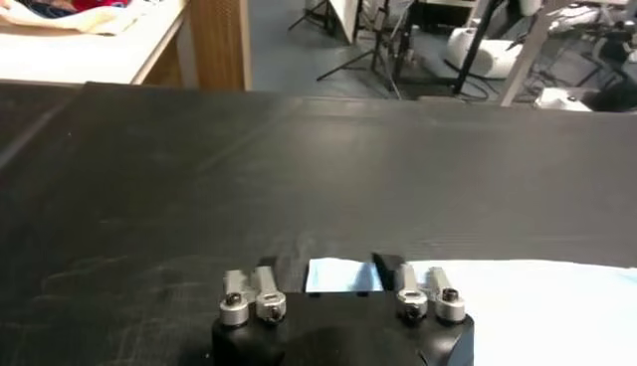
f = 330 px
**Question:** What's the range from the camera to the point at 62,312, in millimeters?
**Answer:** About 187 millimeters from the camera.

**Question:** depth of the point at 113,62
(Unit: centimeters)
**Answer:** I'd say 43.4 centimeters.

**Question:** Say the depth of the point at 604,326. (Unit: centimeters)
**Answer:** Close to 21.8 centimeters.

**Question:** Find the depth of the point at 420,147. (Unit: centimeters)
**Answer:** Somewhere near 35.3 centimeters.

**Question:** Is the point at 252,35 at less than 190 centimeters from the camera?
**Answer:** No.

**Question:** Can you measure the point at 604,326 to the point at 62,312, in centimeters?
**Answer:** Approximately 34.1 centimeters.

